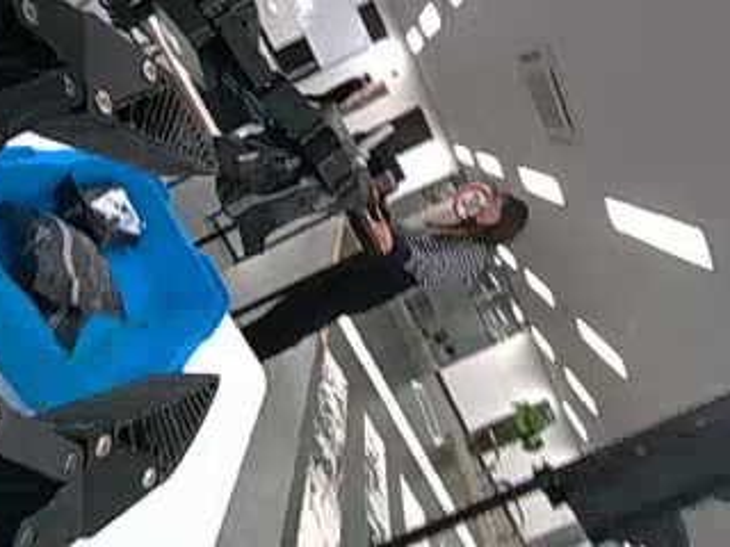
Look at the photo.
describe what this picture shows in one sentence a tilted view of a bright indoor room, with a blue bin holding dark packages between black gripper parts and a person in a striped top standing in the background.
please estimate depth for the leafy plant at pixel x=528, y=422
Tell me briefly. 6.98 metres.
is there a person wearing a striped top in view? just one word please yes
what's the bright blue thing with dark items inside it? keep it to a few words a blue plastic bin
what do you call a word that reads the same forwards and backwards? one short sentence it's called a palindrome.
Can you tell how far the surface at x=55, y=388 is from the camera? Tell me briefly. Depth: 0.38 metres.
